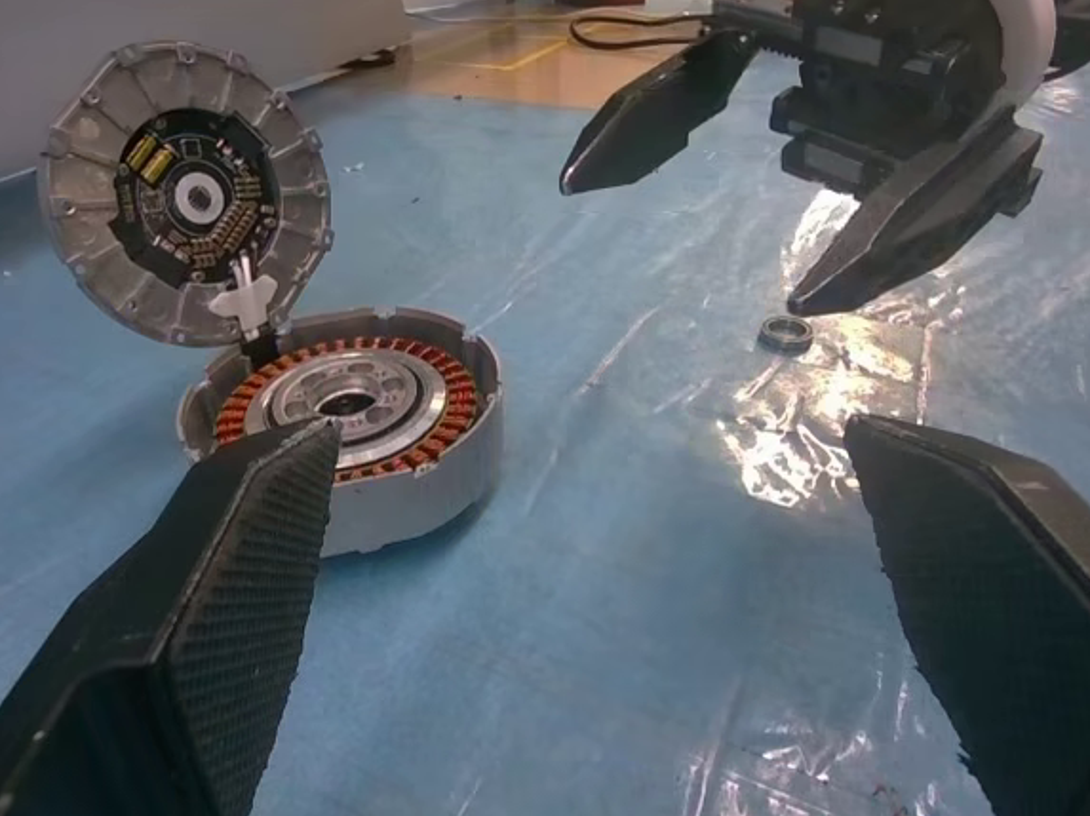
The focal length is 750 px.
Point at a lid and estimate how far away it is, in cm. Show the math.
Pixel: (183, 179)
Edge pixels: (70, 103), (302, 286)
Size in pixels = sqrt((302 - 70)^2 + (286 - 103)^2) = 295 px
Real size: about 8.6 cm
Depth = focal length * real size / size in pixels = 750 * 8.6 / 295 = 21.9 cm
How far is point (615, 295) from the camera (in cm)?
33.4
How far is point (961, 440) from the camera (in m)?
0.08
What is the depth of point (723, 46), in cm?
22.2
